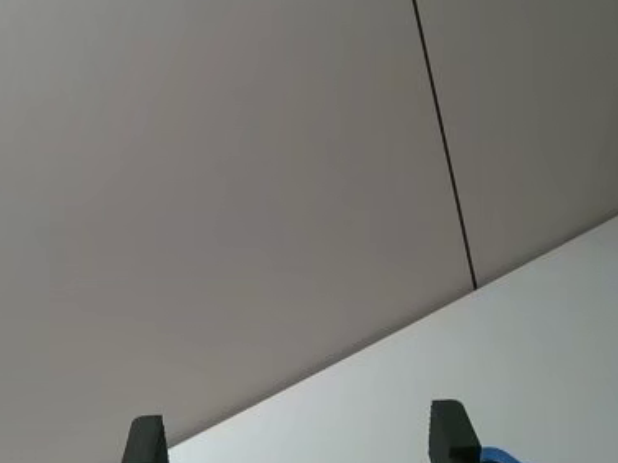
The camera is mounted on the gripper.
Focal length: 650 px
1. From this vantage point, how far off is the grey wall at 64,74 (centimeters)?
47.9 cm
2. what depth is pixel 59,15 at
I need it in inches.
18.5 in
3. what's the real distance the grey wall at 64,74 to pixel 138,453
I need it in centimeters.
39.1 cm
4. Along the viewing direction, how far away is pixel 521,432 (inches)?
19.6 in
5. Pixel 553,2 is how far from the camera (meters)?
0.672 m
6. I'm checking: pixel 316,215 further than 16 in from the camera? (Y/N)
Y
